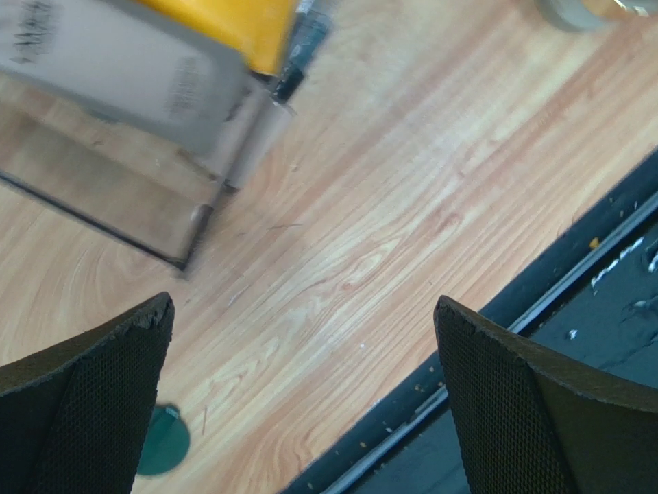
| the beige foundation tube at (107, 62) from gripper fingertips | 94mm |
| the orange tube at (221, 26) offset from gripper (L/R) | 25mm to the left |
